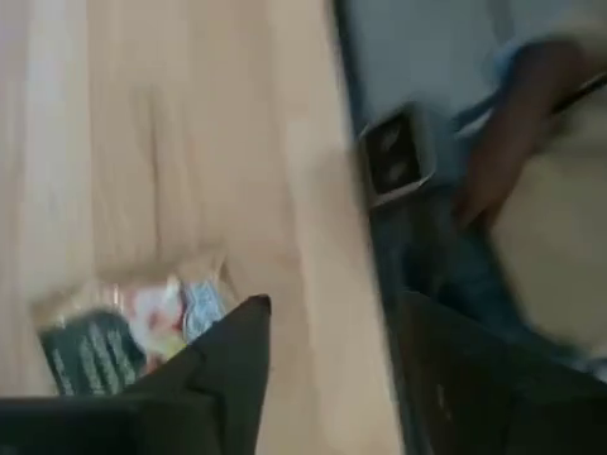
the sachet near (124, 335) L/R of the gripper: left
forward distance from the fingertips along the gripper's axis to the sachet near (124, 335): 49 mm
